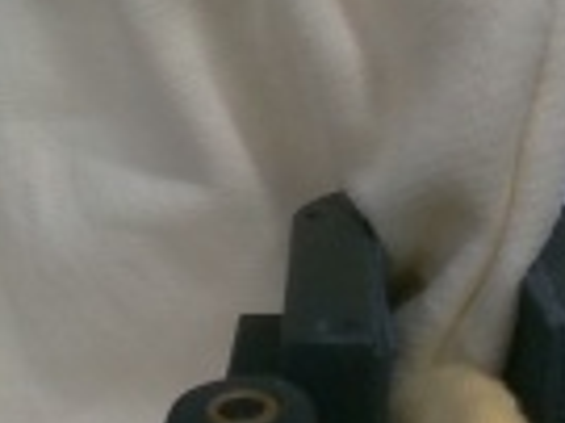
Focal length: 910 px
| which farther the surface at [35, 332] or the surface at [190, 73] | the surface at [35, 332] |
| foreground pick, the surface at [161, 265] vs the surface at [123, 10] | the surface at [123, 10] |
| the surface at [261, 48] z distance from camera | 98 mm |
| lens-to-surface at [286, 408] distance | 69 mm |
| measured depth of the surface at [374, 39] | 85 mm |
